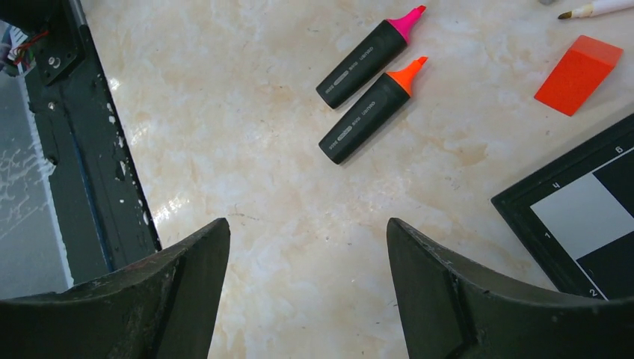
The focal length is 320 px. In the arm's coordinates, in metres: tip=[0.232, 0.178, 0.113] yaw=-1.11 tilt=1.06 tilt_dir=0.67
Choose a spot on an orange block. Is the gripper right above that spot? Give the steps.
Orange block: pixel (586, 65)
Spot straight below the gripper: (358, 229)
Gap right in the picture: about 0.144 m
Gap up in the picture: about 0.094 m
Picture right, in the arm's axes = (cos(yaw), sin(yaw)) = (cos(-1.11), sin(-1.11)) = (0.445, -0.896)
Picture up, in the arm's axes = (-sin(yaw), cos(yaw)) = (0.896, 0.445)
Move = gap right * picture right + gap up * picture up = 0.144 * (0.445, -0.896) + 0.094 * (0.896, 0.445) = (0.148, -0.087) m
Goal = tip + move = (0.232, 0.178) + (0.148, -0.087) = (0.380, 0.091) m
Length of the move = sqrt(0.148^2 + (-0.087)^2) = 0.172 m
Lined up (within 0.02 m)? 0.172 >= 0.02, so no
